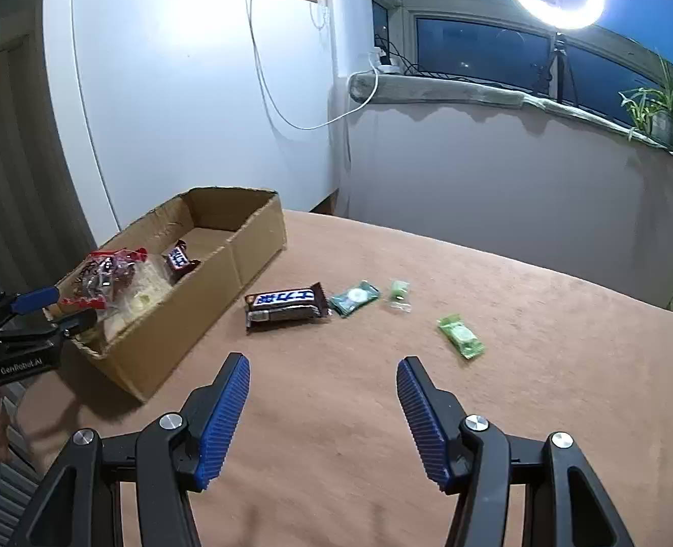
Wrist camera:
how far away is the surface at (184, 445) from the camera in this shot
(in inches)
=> 2.6 in
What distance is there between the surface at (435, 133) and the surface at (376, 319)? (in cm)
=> 57.9 cm
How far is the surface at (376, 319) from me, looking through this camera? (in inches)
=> 10.9 in
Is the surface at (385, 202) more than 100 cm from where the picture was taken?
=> no
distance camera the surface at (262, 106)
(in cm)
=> 50.1 cm
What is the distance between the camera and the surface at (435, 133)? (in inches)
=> 26.3 in
